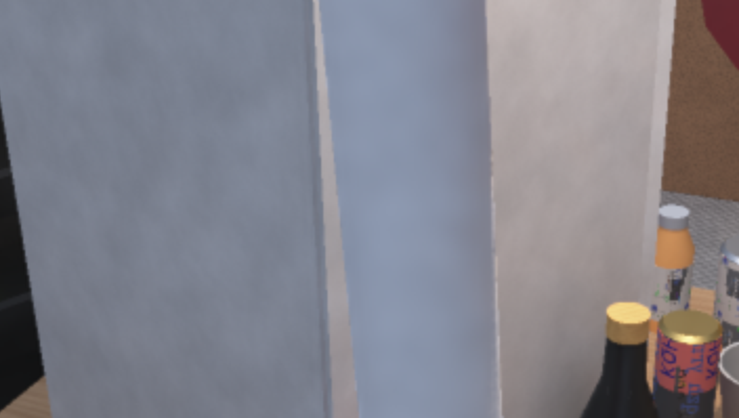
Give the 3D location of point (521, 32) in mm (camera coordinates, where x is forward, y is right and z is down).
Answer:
(795, 92, -106)

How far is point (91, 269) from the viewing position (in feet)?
3.110

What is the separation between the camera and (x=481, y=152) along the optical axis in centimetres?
60.7

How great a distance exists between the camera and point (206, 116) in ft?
2.538

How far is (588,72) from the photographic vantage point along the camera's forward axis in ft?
2.804

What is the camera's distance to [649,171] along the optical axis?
94.6cm

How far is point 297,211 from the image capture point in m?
0.736

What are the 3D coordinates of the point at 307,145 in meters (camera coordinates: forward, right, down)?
(0.709, -0.033, -0.034)

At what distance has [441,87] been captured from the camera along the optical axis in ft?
1.898

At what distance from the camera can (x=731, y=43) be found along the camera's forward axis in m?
0.516

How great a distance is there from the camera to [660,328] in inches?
42.60
